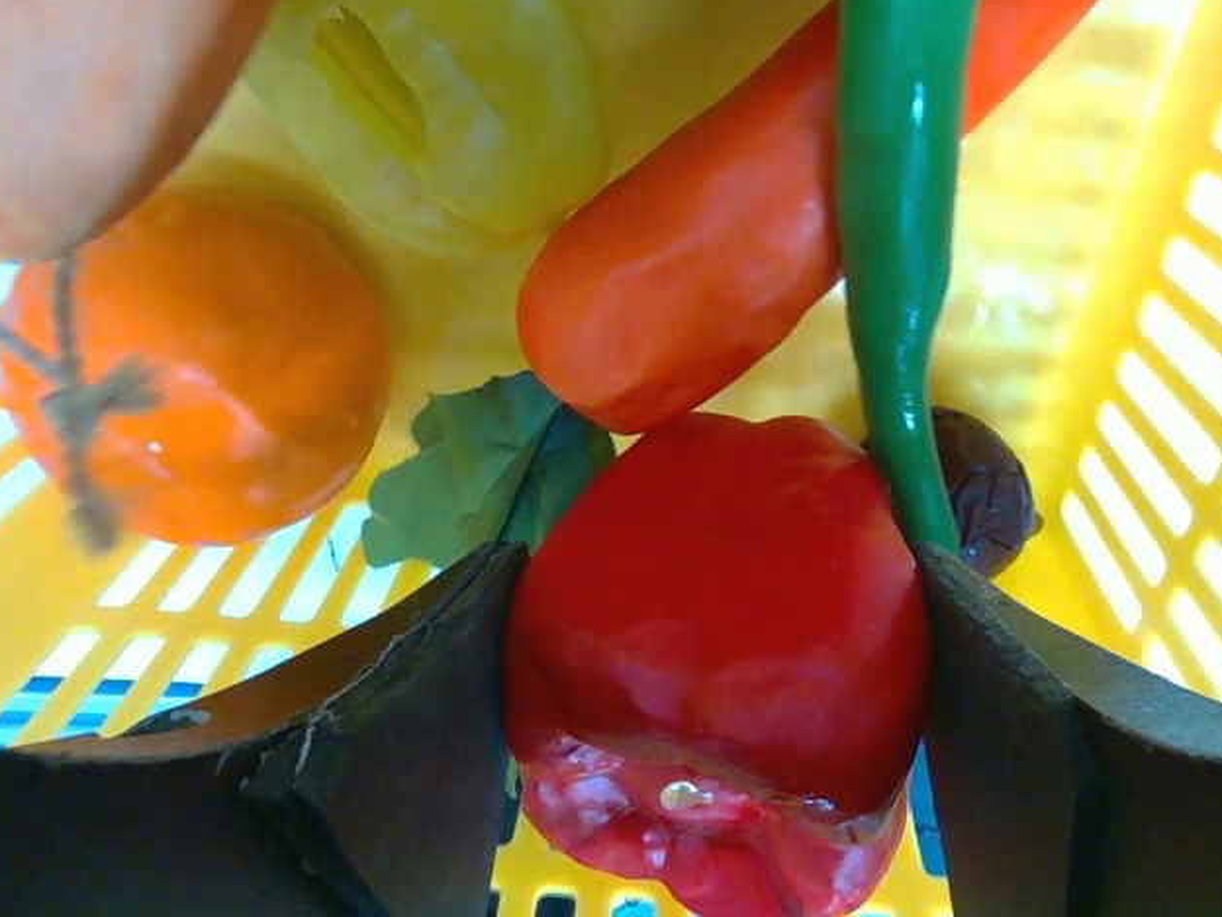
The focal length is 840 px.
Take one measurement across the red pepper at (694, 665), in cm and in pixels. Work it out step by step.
True size ≈ 5.9 cm
Edges: (506, 665), (927, 665)
Apparent size = 927 - 506 = 421 px
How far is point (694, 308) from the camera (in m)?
0.14
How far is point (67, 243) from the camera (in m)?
0.09
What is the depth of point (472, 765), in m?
0.11
